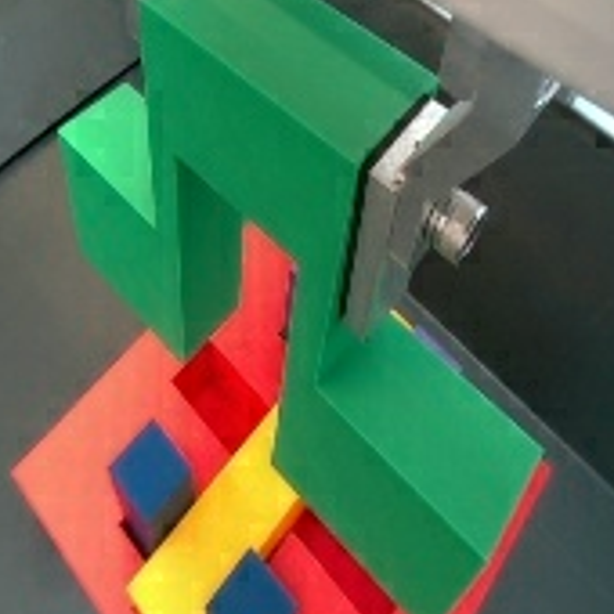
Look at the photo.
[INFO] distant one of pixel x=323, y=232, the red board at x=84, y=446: the red board at x=84, y=446
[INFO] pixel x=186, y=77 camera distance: 5.0 in
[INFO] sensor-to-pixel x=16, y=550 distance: 13.5 in
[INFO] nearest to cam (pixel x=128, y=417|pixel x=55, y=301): pixel x=128, y=417
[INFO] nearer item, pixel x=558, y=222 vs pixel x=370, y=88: pixel x=370, y=88
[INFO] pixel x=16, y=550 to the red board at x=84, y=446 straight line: 3.2 in
